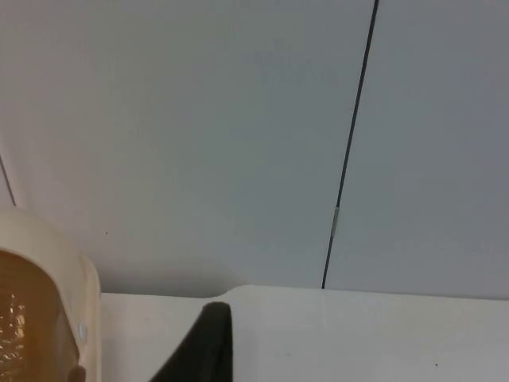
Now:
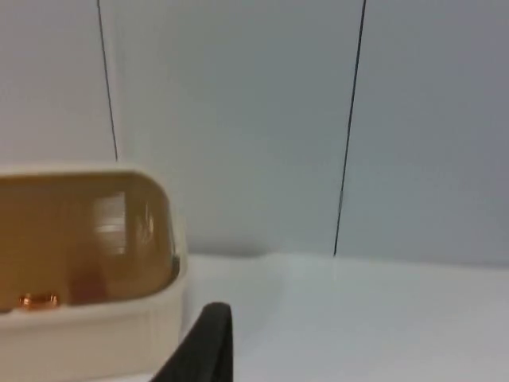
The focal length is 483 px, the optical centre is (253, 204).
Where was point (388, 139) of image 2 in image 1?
[409, 136]
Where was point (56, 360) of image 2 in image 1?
out of view
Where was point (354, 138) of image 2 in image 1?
[358, 133]
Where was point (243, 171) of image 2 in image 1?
[193, 179]
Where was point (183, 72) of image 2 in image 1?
[83, 33]
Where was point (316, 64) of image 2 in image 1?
[304, 21]
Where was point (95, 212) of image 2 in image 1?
out of view
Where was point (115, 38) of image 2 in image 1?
out of view
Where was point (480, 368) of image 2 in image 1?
out of view
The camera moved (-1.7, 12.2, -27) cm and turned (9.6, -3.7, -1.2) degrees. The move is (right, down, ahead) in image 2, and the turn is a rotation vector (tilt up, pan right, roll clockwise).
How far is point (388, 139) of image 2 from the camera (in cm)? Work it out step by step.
Match in image 1: (409, 136)
Lens distortion: small
Corrected for the turn = (409, 136) rotated by (-9.6, 3.7, 1.2) degrees = (443, 220)
Shift in y = 220 − 139 = 81 px
Pixels from centre = 220 − 204 = 16 px
Depth = (focal length × move down − pixels from centre × move ahead) ÷ shift = (483 × 12.2 − 16 × (-27)) ÷ 81 = (5892.6 − (-432)) ÷ 81 = 6324.6 ÷ 81 = 78.1 cm
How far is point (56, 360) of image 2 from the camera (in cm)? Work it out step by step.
Match in image 1: out of view, so can't triangulate
Depth by eye ≈ 59.2 cm
